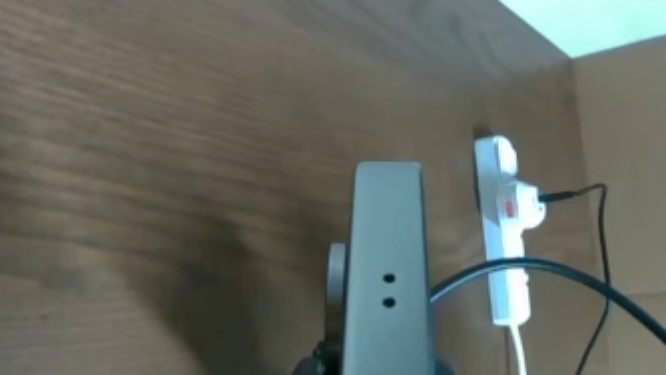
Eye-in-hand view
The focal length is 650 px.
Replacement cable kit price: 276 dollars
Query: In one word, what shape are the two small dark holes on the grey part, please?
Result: Round
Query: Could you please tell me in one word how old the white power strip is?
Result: Unknown
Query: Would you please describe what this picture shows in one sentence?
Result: A grey device part with two dark holes stands in front of a brown wood-grain surface, with a white power strip and black cables to the right.
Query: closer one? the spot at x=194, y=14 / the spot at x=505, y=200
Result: the spot at x=194, y=14
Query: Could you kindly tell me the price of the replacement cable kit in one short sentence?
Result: The replacement cable kit costs 276 dollars.
